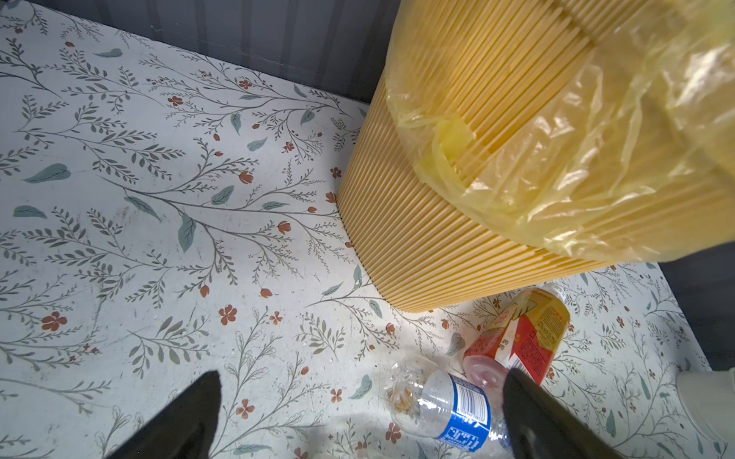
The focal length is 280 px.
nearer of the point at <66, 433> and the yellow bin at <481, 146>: the yellow bin at <481, 146>
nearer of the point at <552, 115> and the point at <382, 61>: the point at <552, 115>
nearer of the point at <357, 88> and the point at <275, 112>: the point at <275, 112>
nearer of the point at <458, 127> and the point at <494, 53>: the point at <494, 53>
